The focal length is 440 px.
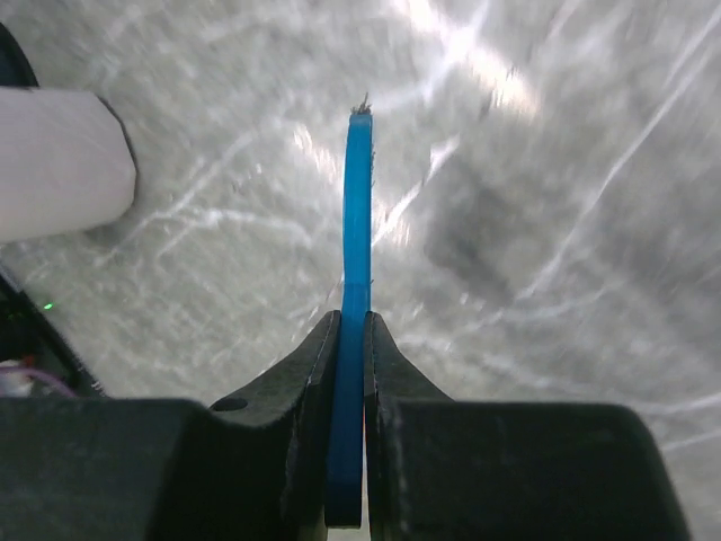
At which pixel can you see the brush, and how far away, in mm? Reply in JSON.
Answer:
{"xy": [357, 225], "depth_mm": 143}

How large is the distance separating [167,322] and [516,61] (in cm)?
35.3

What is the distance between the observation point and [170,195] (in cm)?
36.8

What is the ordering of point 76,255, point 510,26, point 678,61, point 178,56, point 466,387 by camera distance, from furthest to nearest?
point 76,255 → point 178,56 → point 466,387 → point 510,26 → point 678,61

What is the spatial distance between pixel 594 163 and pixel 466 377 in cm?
15.2

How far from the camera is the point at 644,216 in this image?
0.763 feet

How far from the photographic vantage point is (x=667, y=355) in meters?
0.243

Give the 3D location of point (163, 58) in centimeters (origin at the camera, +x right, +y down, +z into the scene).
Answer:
(-15.8, -16.2, 33.9)

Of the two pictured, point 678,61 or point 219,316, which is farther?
point 219,316

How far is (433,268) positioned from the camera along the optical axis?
0.288m

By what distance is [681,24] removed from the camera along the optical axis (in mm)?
209

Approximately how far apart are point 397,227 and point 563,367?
13.5cm

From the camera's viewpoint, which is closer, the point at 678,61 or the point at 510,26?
the point at 678,61

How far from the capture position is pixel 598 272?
0.248 m

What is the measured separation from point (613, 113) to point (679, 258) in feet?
0.274

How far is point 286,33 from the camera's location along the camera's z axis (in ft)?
0.961

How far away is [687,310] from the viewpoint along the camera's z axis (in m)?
0.234

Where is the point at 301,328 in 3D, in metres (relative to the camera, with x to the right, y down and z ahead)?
(-0.052, 0.047, 0.343)
